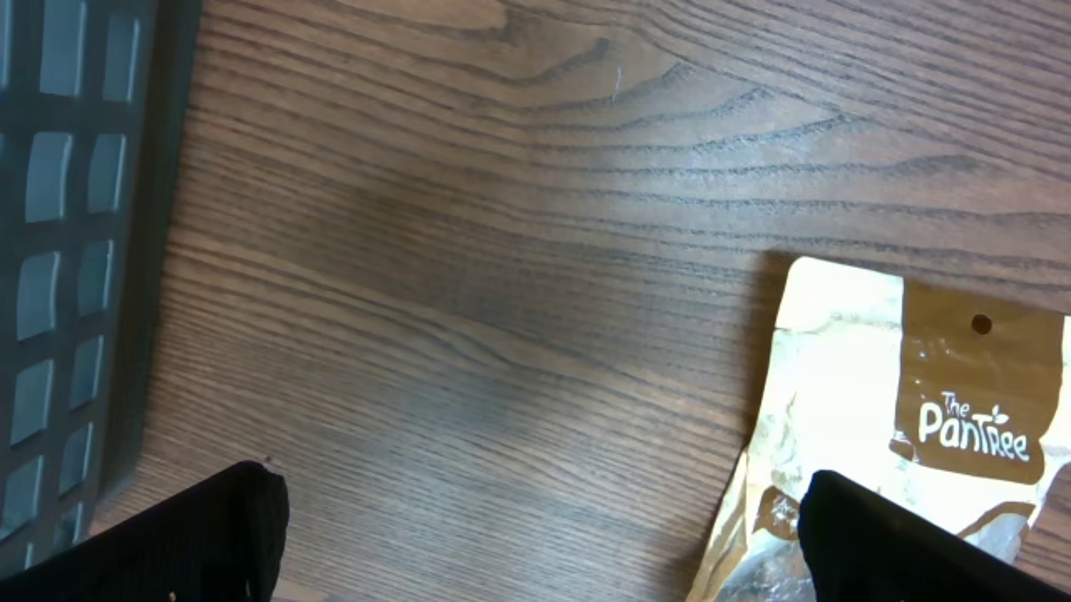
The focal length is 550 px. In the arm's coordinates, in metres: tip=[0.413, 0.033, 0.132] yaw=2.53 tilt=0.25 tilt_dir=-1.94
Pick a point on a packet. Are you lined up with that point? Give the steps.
Packet: at (916, 402)
Where the gripper would land: (555, 312)
Gap right in the picture ~ 0.143 m
Gap up in the picture ~ -0.028 m
Picture right, in the arm's axes = (cos(yaw), sin(yaw)) = (cos(2.53), sin(2.53)) = (-0.819, 0.574)
Picture up, in the arm's axes = (-sin(yaw), cos(yaw)) = (-0.574, -0.819)
Move = gap right * picture right + gap up * picture up = 0.143 * (-0.819, 0.574) + (-0.028) * (-0.574, -0.819) = (-0.101, 0.105) m
New position = tip + move = (0.413, 0.033) + (-0.101, 0.105) = (0.312, 0.138) m
Distance to move = sqrt((-0.101)**2 + 0.105**2) = 0.146 m
Lined up (within 0.02 m)? 0.146 >= 0.02, so no
